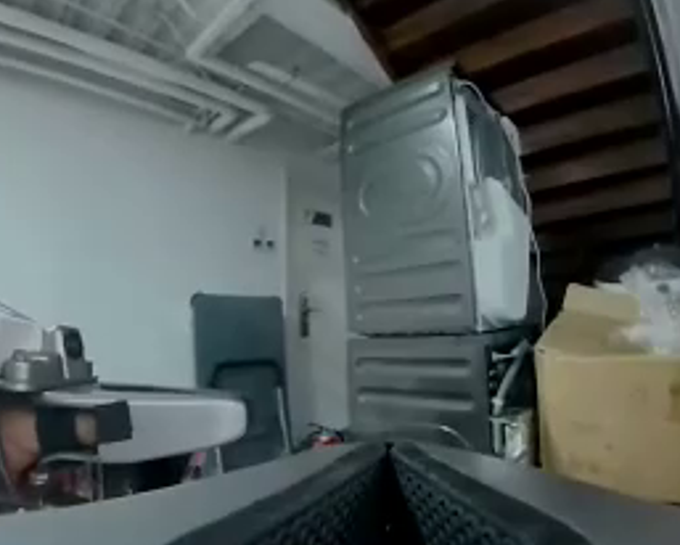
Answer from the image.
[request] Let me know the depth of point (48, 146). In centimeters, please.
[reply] I'd estimate 194.6 centimeters.
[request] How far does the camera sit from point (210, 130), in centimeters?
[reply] Looks like 258.1 centimeters.
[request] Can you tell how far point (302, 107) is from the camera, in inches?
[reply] Estimated at 96.0 inches.
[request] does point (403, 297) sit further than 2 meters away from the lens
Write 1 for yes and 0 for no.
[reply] 0
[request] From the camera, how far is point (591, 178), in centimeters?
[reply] About 197.2 centimeters from the camera.
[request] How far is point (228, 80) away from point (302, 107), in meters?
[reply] My estimate is 0.491 meters.
